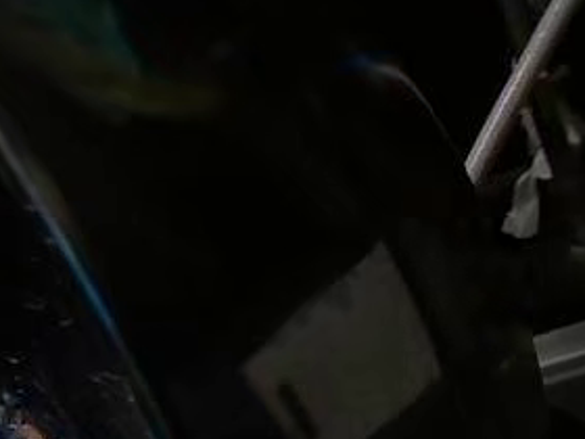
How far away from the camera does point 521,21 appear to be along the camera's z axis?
43.7cm

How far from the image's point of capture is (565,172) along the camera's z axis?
16.99 inches

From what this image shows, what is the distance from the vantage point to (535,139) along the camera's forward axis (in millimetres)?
431

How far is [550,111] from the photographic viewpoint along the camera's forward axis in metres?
0.43

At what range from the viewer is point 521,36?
1.442 feet

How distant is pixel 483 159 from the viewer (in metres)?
0.35
